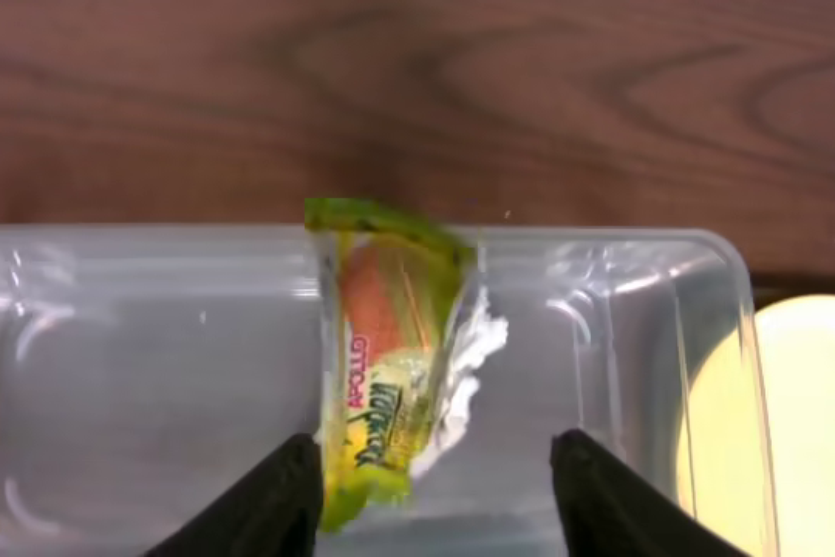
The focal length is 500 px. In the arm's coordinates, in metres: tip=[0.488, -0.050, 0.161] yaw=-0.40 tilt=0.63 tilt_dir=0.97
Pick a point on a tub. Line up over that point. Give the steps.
Tub: pixel (90, 389)
Spot straight below the gripper: (381, 397)
Error right in the picture ≈ -0.140 m
Error up in the picture ≈ 0.003 m
Picture right, in the arm's axes = (cos(yaw), sin(yaw)) = (cos(-0.40), sin(-0.40)) = (0.921, -0.389)
Picture up, in the arm's axes = (-sin(yaw), cos(yaw)) = (0.389, 0.921)
Move = error right · picture right + error up · picture up = -0.140 · (0.921, -0.389) + 0.003 · (0.389, 0.921) = (-0.128, 0.057) m
Target = tip + move = (0.488, -0.050) + (-0.128, 0.057) = (0.360, 0.007) m
Length of the move = √((-0.128)² + 0.057²) = 0.140 m
Lined up to begin with (within 0.02 m)? 0.140 ≥ 0.02, so no
